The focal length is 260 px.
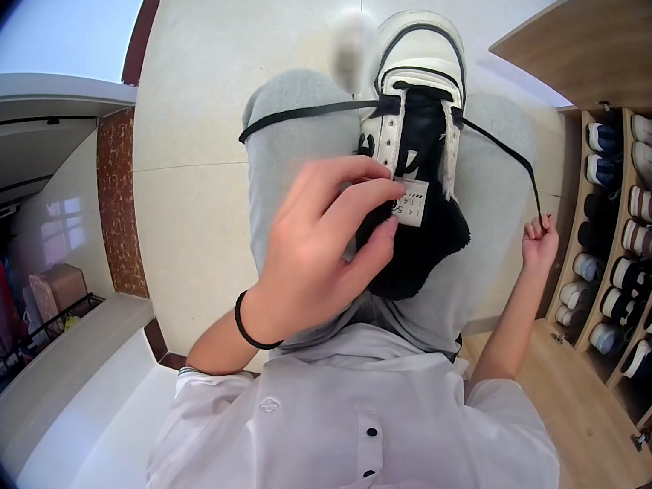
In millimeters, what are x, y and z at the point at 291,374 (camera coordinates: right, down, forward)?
(-42, 152, 281)

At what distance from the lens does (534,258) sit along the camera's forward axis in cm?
35.8

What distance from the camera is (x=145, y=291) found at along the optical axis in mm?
926

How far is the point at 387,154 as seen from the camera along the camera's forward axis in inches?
7.18

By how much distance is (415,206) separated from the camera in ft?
0.686

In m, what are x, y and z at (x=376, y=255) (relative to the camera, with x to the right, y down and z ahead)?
(0.034, 0.007, 0.173)

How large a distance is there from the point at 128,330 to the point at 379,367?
104.2cm

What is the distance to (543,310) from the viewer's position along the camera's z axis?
0.643 metres

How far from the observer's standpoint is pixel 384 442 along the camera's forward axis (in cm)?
18.7

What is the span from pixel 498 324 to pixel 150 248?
3.605ft

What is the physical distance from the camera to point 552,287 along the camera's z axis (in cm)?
66.8

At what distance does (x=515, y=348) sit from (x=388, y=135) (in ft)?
1.243

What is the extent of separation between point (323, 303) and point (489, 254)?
17.7 centimetres

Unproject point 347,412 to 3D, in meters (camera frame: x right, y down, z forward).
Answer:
(0.020, 0.171, 0.228)

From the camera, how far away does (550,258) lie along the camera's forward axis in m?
0.342

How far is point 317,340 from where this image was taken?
366mm

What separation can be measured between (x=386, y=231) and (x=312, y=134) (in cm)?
9.2

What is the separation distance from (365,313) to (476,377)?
9.06 inches
